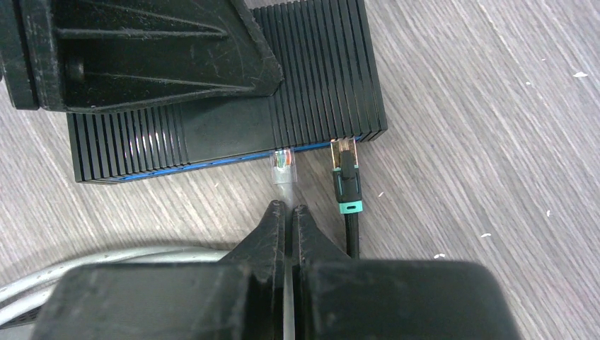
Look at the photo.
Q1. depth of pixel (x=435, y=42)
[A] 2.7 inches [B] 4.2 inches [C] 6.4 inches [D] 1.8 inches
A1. [C] 6.4 inches

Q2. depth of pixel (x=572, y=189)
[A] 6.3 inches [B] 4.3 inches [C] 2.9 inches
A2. [A] 6.3 inches

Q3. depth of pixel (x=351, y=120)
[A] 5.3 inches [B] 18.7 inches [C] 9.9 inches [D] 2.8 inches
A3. [A] 5.3 inches

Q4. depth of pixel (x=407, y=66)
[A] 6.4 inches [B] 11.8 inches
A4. [A] 6.4 inches

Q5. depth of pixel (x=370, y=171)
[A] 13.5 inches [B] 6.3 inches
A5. [B] 6.3 inches

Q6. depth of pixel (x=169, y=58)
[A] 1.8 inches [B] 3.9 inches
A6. [B] 3.9 inches

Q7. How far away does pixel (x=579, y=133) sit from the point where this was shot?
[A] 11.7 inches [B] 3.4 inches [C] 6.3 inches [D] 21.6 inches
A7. [C] 6.3 inches

